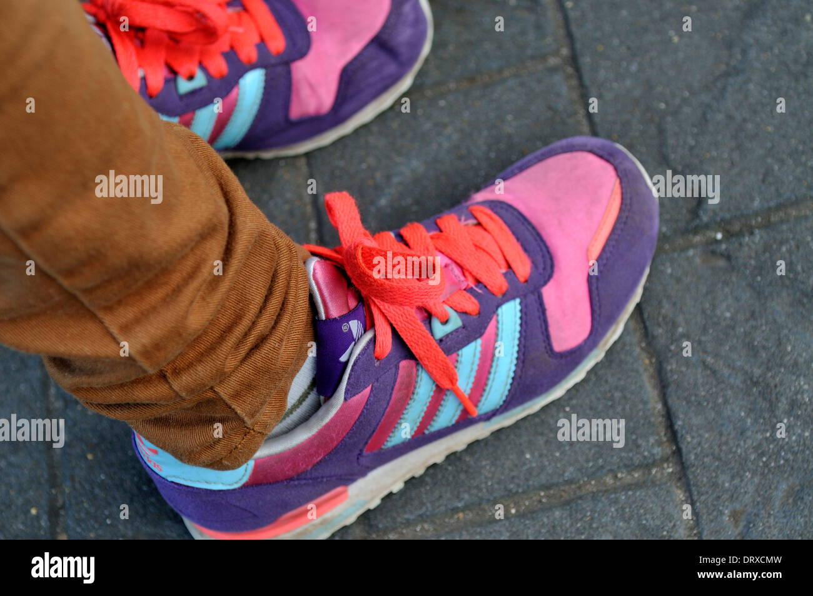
Between the pink suede panel on shoe @ (563,231) and the grey paving slab @ (538,446), how far is it?
a) 4.1 in
b) 2.7 in
a)
Quick one: how much further out is the white rubber sole @ (444,447) than the red shoelace @ (417,292)?
a) 2.5 in
b) 10.1 in
c) 5.1 in
a)
What's the range from the camera to the pink suede panel on shoe @ (563,231)?
a) 17.8 in
b) 30.3 in
a)
